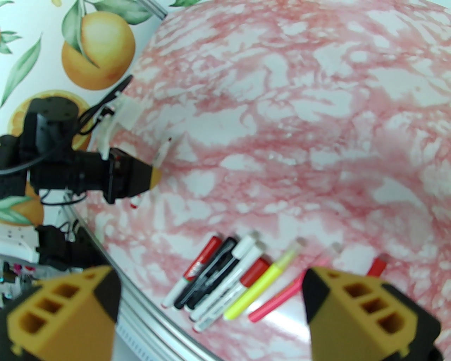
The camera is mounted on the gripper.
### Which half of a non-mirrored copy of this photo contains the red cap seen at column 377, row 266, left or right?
right

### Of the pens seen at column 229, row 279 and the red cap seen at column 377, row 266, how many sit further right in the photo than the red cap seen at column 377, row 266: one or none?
none

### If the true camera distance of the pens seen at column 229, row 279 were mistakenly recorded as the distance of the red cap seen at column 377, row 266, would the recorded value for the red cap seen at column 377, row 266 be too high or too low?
too high

